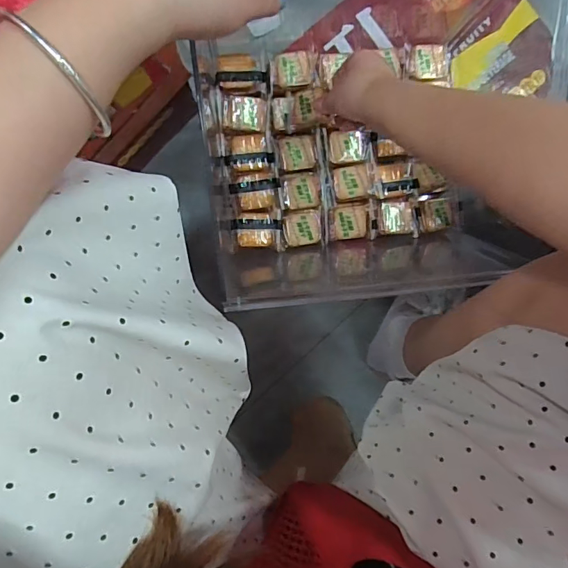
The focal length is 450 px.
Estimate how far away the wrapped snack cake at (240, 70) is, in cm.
51.5
